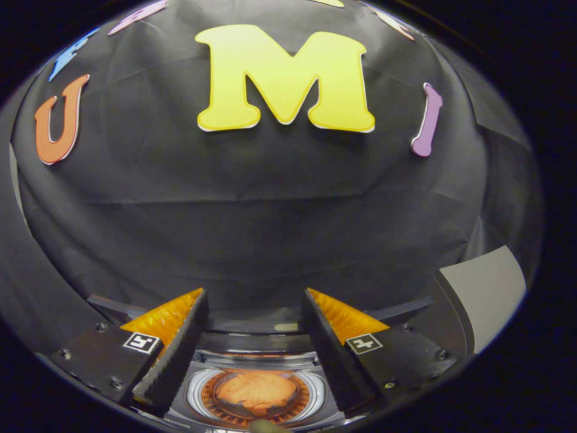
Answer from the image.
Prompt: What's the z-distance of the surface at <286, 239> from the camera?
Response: Around 49.3 cm

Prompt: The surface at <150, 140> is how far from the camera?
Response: Around 28.8 cm

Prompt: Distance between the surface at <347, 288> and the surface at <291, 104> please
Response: Around 71.2 cm

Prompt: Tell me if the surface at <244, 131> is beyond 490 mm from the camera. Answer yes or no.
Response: No

